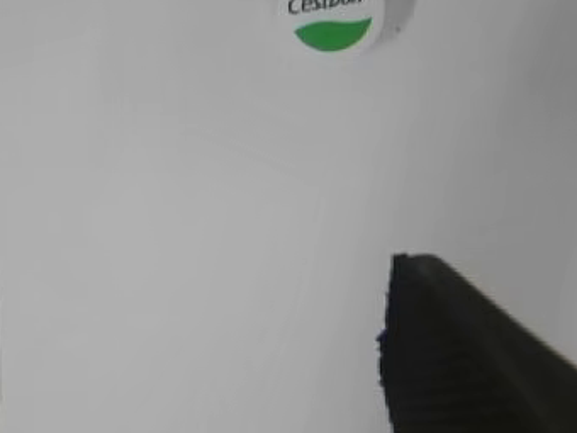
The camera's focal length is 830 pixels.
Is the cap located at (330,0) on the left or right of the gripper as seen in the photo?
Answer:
right
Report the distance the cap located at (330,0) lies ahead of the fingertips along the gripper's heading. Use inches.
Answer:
4.6 in
